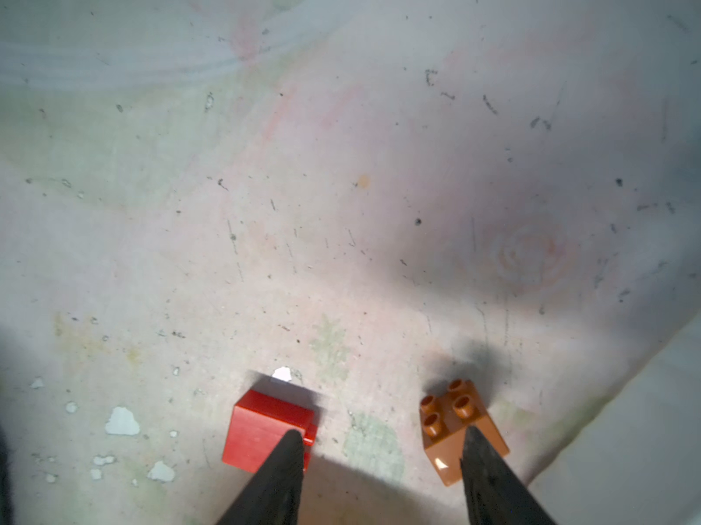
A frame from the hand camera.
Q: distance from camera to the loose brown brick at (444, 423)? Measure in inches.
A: That's 5.2 inches.
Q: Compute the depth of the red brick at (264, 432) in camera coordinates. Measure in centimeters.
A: Estimated at 15.2 centimeters.
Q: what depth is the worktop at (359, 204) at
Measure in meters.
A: 0.149 meters from the camera.
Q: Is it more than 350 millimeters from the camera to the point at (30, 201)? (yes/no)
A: no
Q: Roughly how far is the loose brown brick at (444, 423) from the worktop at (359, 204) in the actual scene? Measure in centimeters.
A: Approximately 10.6 centimeters.
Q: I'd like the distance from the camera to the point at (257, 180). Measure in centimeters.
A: Depth: 15.6 centimeters.
